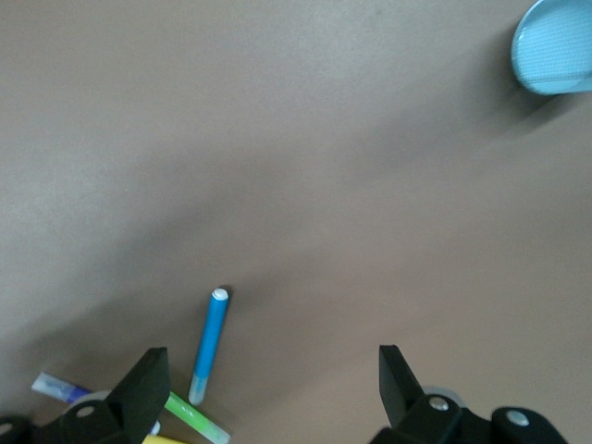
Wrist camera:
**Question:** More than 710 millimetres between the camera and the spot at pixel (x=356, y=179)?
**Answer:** Nope

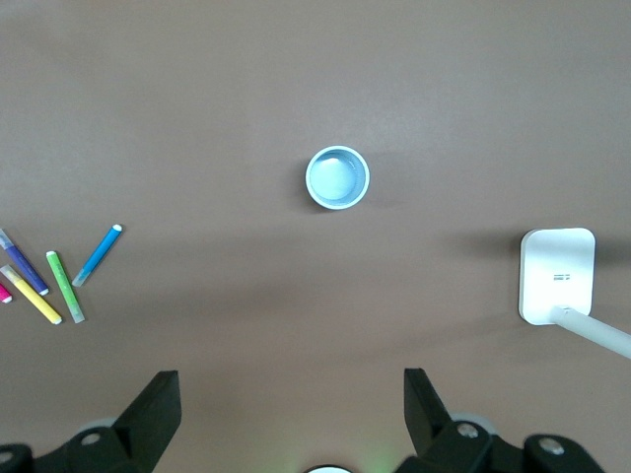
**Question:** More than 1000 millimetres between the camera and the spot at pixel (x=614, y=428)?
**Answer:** Nope

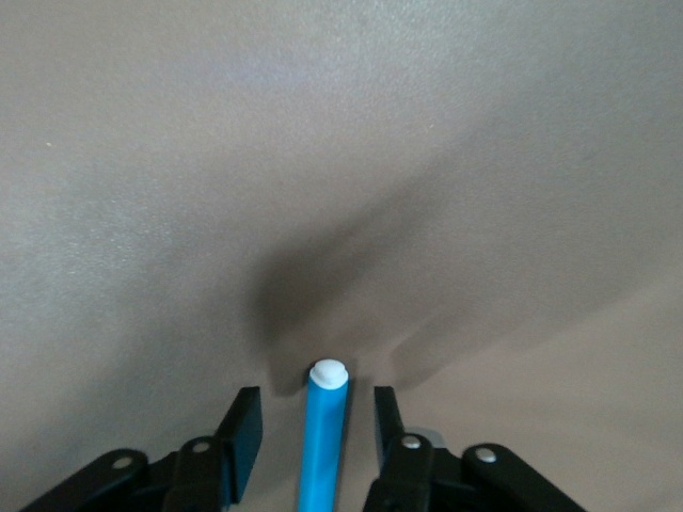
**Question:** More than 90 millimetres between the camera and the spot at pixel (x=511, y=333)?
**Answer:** Yep

